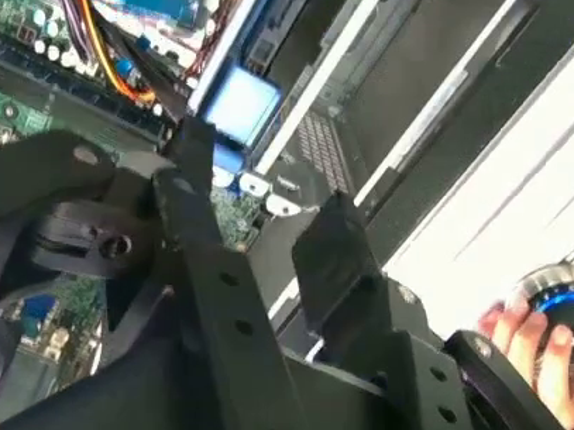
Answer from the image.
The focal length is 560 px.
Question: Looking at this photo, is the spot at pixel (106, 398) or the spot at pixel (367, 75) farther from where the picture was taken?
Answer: The spot at pixel (367, 75).

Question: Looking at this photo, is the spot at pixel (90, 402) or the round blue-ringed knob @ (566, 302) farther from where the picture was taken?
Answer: The round blue-ringed knob @ (566, 302).

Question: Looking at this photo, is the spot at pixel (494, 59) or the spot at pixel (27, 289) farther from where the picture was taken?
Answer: The spot at pixel (494, 59).

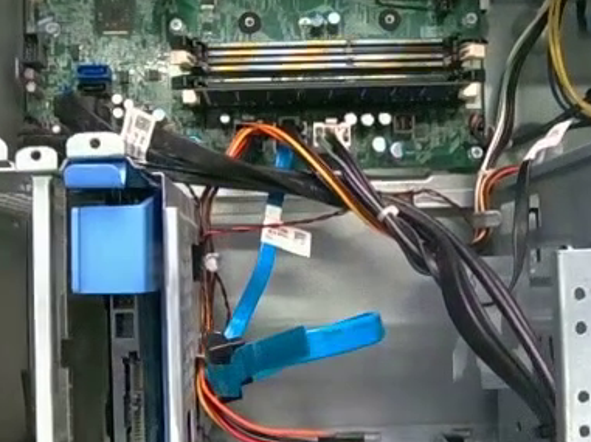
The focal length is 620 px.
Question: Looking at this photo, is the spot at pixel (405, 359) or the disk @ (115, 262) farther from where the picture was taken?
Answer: The spot at pixel (405, 359).

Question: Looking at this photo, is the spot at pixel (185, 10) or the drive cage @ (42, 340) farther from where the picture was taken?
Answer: The spot at pixel (185, 10).

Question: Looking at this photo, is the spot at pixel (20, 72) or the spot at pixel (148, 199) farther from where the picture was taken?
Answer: The spot at pixel (20, 72).

